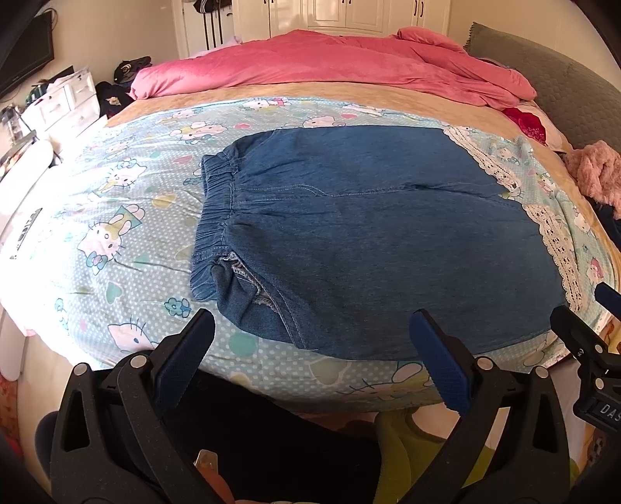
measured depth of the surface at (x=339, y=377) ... 17.1 cm
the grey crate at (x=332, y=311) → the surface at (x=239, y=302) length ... not in view
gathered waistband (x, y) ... (x=215, y=217)
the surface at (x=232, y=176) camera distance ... 27.6 cm
